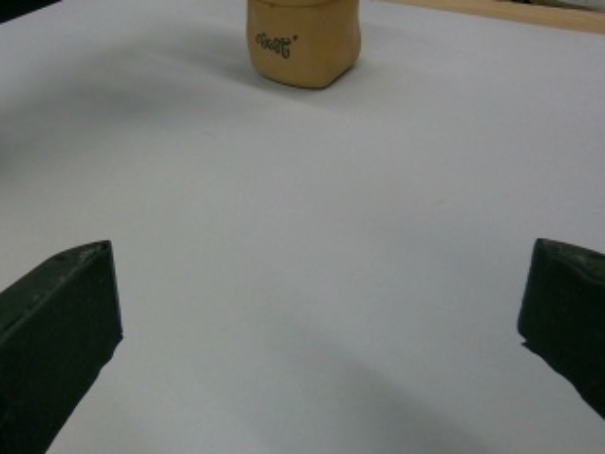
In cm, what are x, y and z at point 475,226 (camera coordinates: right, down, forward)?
(7.9, 0.0, 19.3)

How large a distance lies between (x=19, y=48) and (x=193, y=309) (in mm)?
442

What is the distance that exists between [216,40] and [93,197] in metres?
0.219

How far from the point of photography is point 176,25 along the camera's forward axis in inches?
16.76

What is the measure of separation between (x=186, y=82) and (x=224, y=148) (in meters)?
0.108

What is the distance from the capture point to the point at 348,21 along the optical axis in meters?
0.278

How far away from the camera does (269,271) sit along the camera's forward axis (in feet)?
0.610

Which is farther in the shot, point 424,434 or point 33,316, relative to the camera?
point 424,434

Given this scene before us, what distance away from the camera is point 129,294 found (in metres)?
0.185

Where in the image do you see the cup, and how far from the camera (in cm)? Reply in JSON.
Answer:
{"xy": [303, 42], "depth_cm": 27.1}

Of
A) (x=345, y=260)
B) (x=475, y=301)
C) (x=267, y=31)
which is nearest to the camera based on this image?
(x=475, y=301)

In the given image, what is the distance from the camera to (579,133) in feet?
0.758

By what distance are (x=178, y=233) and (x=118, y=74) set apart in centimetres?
22.6

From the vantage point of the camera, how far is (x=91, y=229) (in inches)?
8.57

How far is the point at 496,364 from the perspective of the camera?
5.80 inches

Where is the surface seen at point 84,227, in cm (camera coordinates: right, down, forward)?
(-12.1, 0.1, 22.0)

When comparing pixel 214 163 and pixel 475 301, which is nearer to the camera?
pixel 475 301

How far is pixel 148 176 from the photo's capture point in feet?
0.806
